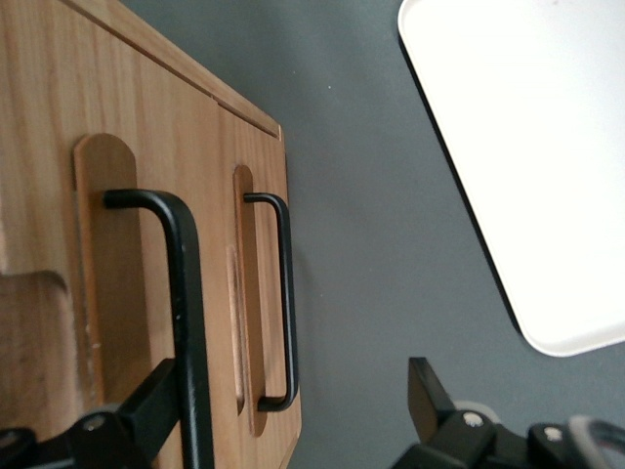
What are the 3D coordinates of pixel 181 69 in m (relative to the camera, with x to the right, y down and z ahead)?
(-0.073, -0.088, 0.200)

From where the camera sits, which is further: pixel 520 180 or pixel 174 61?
pixel 520 180

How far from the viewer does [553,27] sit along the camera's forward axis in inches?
13.68

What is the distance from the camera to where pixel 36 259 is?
4.48 inches

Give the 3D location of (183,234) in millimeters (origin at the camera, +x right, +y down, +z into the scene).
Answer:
(-48, 0, 135)

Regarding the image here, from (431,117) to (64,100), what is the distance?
0.33 meters

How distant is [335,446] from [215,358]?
0.27m

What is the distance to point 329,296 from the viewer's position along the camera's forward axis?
41.0cm

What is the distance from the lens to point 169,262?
134 millimetres

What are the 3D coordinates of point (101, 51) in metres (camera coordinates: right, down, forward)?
(-0.083, -0.071, 0.143)

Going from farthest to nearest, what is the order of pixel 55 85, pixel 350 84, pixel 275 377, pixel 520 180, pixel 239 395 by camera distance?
pixel 350 84
pixel 520 180
pixel 275 377
pixel 239 395
pixel 55 85

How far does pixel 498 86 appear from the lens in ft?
1.18

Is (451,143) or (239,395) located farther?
(451,143)

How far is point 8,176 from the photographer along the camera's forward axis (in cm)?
10.7

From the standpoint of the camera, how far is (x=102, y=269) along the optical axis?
0.14 metres

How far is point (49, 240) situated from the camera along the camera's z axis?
118mm

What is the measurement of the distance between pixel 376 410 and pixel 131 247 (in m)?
0.35

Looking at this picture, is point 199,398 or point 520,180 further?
point 520,180

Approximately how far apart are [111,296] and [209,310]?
81mm

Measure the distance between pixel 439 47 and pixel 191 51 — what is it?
0.27 meters

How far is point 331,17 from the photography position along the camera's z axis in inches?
15.27

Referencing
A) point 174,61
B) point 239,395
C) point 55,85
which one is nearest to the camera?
point 55,85

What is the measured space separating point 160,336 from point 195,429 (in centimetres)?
5.2
